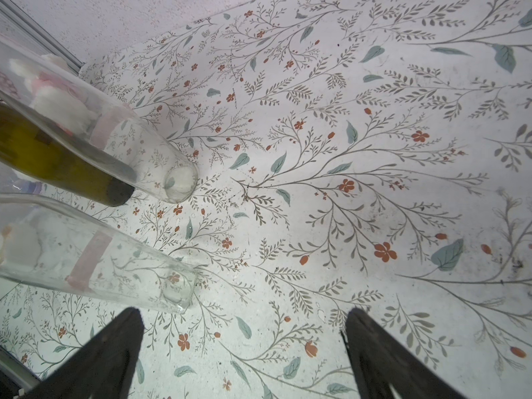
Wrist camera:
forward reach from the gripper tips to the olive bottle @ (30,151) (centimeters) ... 22.0
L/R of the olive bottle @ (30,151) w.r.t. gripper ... left
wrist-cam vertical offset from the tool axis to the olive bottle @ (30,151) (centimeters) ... 0.5 up
